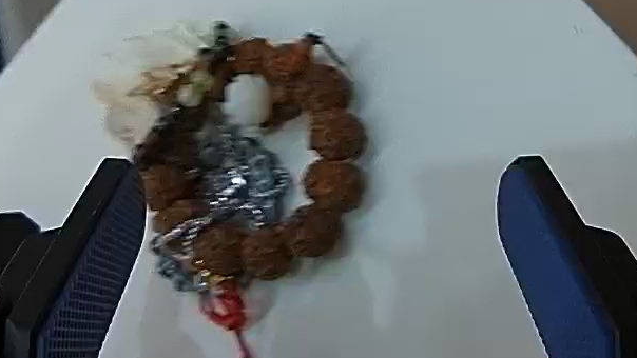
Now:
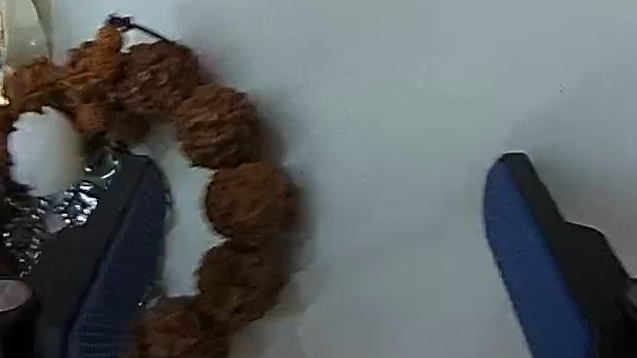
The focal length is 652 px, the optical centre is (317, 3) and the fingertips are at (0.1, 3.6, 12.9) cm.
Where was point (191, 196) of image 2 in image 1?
[300, 170]
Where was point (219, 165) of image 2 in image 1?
[323, 156]
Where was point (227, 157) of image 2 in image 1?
[328, 154]
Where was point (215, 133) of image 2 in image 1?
[326, 139]
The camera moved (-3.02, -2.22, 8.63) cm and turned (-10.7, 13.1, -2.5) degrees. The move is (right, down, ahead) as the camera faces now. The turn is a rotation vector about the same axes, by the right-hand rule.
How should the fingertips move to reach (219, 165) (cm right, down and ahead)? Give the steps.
Match in image 1: (323, 156)
Lens distortion: small
With the camera's turn undone = (323, 156) rotated by (10.7, -13.1, 2.5) degrees = (169, 30)
Shift in y = 30 - 165 = -135 px
Pixels from centre = 30 - 3 = 27 px
Depth = (focal length * move down - pixels from centre * move ahead) / shift = (652 * (-2.22) - 27 * 8.63) / (-135) = (-1447.44 - 233.01) / (-135) = -1680.45 / (-135) = 12.4 cm
Right of the camera = (x - centre x) * depth / focal length = (219 - 317) * 12.4 / 652 = -1.9 cm
Down from the camera = (y - centre y) * depth / focal length = (165 - 3) * 12.4 / 652 = 3.1 cm
From the fingertips = (right, down, depth) - fingertips = (-1.9, 3.1, 12.4) - (0.1, 3.6, 12.9) = (-2.0, -0.5, -0.5) cm
Would closing now pinch that exact spot? maybe
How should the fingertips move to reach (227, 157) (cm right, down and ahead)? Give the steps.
Match in image 1: (328, 154)
Lens distortion: small
With the camera's turn undone = (328, 154) rotated by (10.7, -13.1, 2.5) degrees = (174, 28)
Shift in y = 28 - 157 = -129 px
Pixels from centre = 28 - 3 = 25 px
Depth = (focal length * move down - pixels from centre * move ahead) / shift = (652 * (-2.22) - 25 * 8.63) / (-129) = (-1447.44 - 215.75) / (-129) = -1663.19 / (-129) = 12.9 cm
Right of the camera = (x - centre x) * depth / focal length = (227 - 317) * 12.9 / 652 = -1.8 cm
Down from the camera = (y - centre y) * depth / focal length = (157 - 3) * 12.9 / 652 = 3.0 cm
From the fingertips = (right, down, depth) - fingertips = (-1.8, 3.0, 12.9) - (0.1, 3.6, 12.9) = (-1.9, -0.6, 0.0) cm
Would closing now pinch that exact spot? yes
